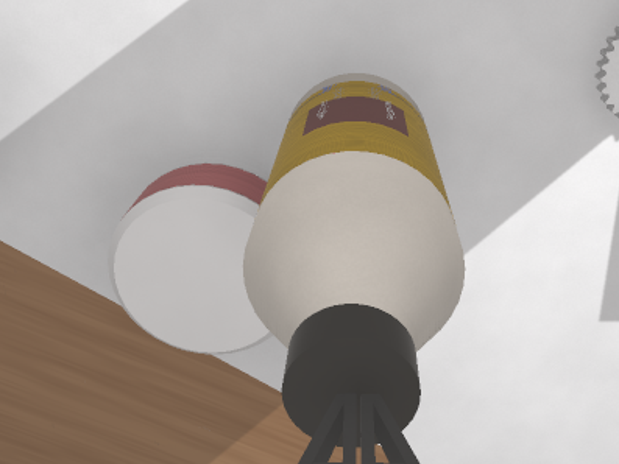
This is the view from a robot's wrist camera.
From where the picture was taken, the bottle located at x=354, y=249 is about 16.1 cm away.
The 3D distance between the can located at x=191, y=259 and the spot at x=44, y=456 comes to 18.8 cm.
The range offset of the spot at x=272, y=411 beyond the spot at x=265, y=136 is 7.0 cm.
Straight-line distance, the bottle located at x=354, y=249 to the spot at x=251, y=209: 12.1 cm.
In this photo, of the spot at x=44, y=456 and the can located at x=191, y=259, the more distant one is the spot at x=44, y=456.
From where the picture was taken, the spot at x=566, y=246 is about 30.9 cm away.
